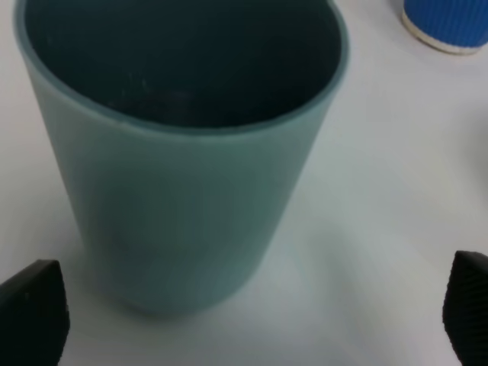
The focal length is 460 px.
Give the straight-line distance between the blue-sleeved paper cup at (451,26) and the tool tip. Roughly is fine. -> 24 cm
